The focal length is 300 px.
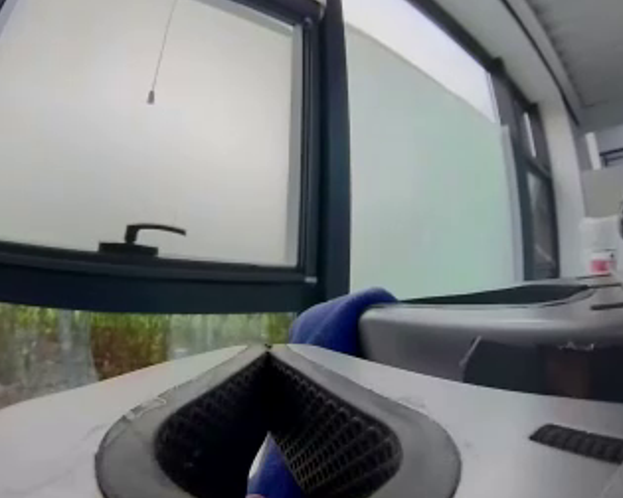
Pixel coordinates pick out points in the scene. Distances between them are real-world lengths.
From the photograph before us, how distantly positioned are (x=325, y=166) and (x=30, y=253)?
67.0 centimetres

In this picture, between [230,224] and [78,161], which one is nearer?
[78,161]

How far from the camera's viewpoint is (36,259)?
0.39m

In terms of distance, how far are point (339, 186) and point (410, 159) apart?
19.52 inches

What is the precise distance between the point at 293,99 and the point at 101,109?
503mm

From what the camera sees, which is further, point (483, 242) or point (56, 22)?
point (483, 242)

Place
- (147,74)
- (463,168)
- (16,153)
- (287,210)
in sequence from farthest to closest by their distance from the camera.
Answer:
(463,168), (287,210), (147,74), (16,153)

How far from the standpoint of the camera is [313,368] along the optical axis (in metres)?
0.10

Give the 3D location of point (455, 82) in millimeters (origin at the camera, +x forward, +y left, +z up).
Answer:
(1465, -840, 898)

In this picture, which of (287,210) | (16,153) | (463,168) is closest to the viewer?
(16,153)

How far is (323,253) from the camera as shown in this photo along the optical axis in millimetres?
730

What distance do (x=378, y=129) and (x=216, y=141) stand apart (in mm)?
604

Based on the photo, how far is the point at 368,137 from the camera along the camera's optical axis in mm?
955

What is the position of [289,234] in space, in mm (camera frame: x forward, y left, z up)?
(738, 53, 36)

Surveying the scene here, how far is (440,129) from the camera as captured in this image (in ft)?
4.17

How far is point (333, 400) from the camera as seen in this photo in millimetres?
83

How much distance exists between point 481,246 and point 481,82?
3.863ft

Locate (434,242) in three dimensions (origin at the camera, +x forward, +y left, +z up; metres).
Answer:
(1.164, -0.480, 0.019)

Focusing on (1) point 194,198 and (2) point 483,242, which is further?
(2) point 483,242

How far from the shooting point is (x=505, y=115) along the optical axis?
6.270 feet

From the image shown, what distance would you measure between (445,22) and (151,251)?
7.075 feet

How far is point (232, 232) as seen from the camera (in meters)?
0.66

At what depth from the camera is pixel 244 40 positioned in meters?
0.68
